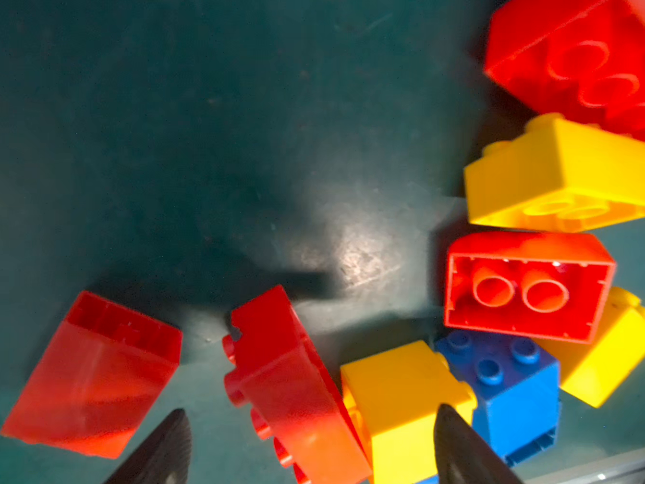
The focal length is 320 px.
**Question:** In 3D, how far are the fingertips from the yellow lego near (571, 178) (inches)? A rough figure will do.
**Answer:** 4

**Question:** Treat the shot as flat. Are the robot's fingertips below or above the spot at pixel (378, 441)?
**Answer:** above

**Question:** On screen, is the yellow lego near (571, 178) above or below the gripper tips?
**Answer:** above

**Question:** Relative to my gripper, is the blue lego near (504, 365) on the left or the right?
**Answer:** right

